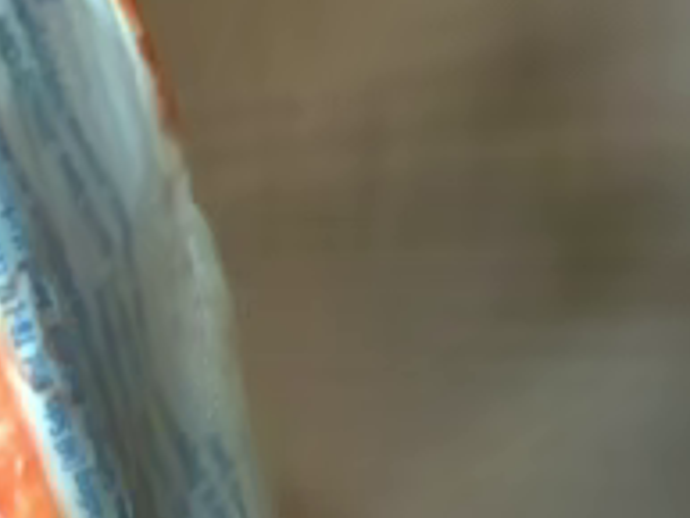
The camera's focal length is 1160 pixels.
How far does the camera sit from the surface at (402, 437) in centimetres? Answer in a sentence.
The camera sees the surface at (402, 437) at a depth of 27.9 centimetres.
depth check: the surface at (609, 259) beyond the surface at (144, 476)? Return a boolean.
True
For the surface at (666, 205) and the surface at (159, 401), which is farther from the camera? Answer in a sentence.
Ranking the surface at (666, 205) and the surface at (159, 401) by depth, the farther comes out as the surface at (666, 205).
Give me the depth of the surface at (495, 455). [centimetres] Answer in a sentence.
Seen from the camera, the surface at (495, 455) lies at a depth of 27.0 centimetres.
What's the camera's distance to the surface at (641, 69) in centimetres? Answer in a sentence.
The range from the camera to the surface at (641, 69) is 25.1 centimetres.
